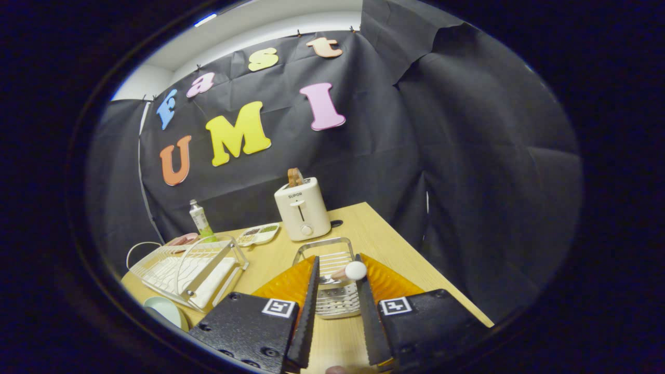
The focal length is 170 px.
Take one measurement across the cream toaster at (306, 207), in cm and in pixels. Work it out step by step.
Physical span: about 12.4 cm
Edges: (280, 217), (324, 202)
Span in the image = sqrt((324 - 280)^2 + (217 - 202)^2) = 46 px
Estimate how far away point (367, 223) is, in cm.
47.5
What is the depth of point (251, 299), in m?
0.061
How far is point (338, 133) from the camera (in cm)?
72.0
